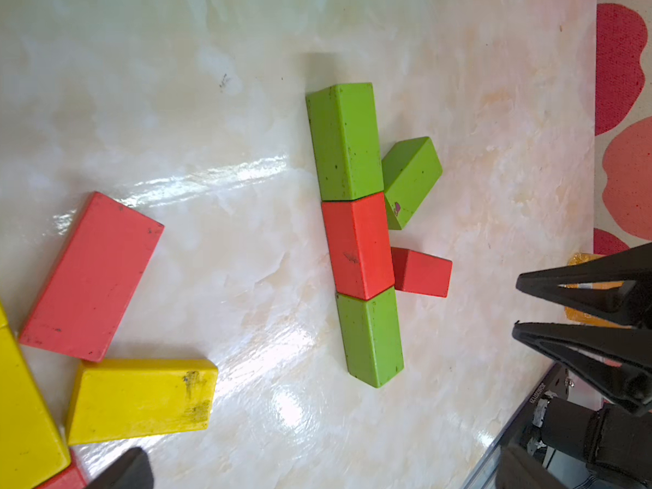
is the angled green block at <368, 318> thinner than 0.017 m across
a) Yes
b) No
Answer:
b
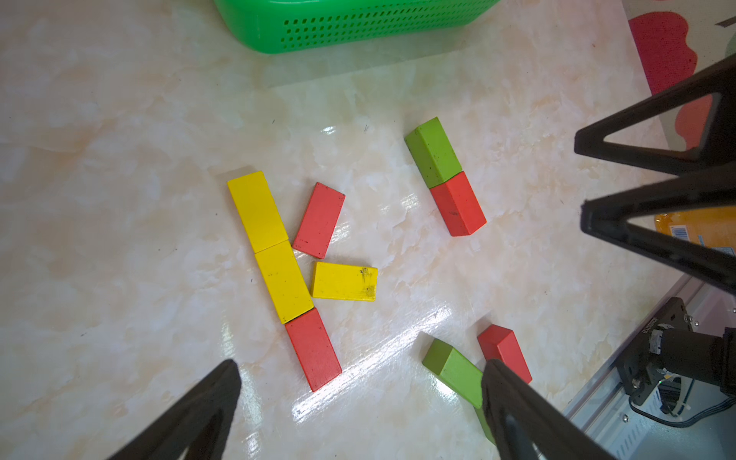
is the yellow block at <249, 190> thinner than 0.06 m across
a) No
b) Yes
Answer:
b
